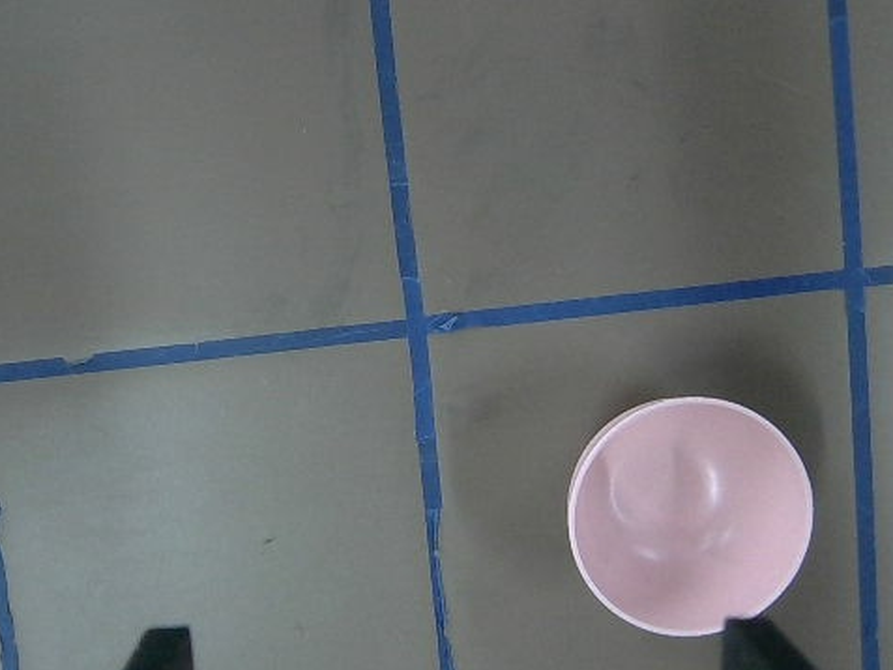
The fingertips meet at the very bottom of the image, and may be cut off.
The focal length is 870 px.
Question: The bowl seen at (689, 504) sits on which side of the fingers, left or right? Tell me briefly.
Answer: Should be right.

